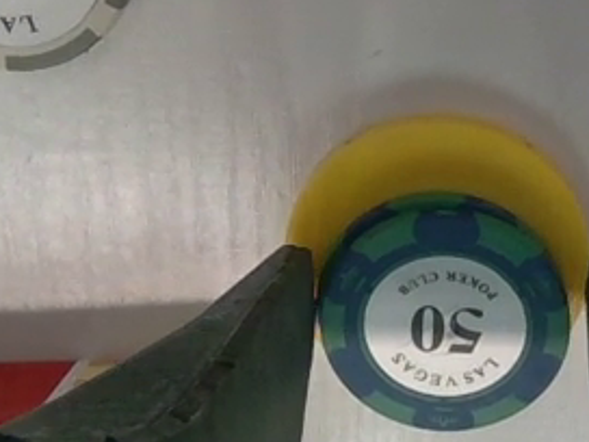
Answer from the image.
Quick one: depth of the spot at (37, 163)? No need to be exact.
From the lens, the spot at (37, 163) is about 16 centimetres away.
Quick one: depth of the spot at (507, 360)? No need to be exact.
From the lens, the spot at (507, 360) is about 15 centimetres away.
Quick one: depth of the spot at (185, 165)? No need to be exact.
From the lens, the spot at (185, 165) is about 16 centimetres away.
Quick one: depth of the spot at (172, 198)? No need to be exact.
From the lens, the spot at (172, 198) is about 16 centimetres away.
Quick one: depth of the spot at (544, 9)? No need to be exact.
From the lens, the spot at (544, 9) is about 13 centimetres away.
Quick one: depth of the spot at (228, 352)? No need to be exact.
From the lens, the spot at (228, 352) is about 10 centimetres away.
